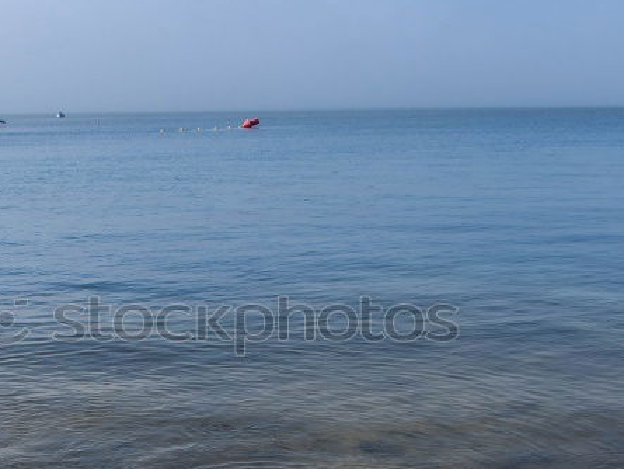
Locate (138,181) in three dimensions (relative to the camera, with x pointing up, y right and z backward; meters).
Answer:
(2.71, -8.99, -45.49)

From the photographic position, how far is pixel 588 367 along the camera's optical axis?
11.9 meters

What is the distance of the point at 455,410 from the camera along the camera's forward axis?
33.1 feet

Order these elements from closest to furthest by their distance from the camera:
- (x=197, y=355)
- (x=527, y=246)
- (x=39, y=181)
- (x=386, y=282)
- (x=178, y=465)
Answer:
(x=178, y=465) → (x=197, y=355) → (x=386, y=282) → (x=527, y=246) → (x=39, y=181)

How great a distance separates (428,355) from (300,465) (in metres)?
4.58

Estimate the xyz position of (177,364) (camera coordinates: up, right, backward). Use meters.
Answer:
(-1.77, -1.84, -11.87)

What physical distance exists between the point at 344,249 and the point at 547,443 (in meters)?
13.7

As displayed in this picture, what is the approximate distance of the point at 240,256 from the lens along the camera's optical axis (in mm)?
21557

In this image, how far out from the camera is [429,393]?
420 inches

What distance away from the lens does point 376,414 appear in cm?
989

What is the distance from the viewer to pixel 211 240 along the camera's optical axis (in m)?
24.3

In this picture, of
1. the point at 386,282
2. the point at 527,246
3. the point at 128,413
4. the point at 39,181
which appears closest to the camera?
the point at 128,413

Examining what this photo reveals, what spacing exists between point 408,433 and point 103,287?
984 cm

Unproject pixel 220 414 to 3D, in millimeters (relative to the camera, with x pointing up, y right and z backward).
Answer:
(-2020, -1019, -9744)

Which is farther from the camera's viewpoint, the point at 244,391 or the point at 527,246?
the point at 527,246

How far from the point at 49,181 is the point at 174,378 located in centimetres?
3702

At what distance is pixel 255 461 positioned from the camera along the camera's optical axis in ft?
27.4

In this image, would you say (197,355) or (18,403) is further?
(197,355)

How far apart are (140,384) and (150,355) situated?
1.48 metres

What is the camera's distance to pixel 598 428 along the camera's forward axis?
376 inches

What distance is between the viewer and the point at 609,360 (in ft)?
40.5

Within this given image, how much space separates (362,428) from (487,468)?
1.55m

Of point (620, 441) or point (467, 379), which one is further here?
point (467, 379)
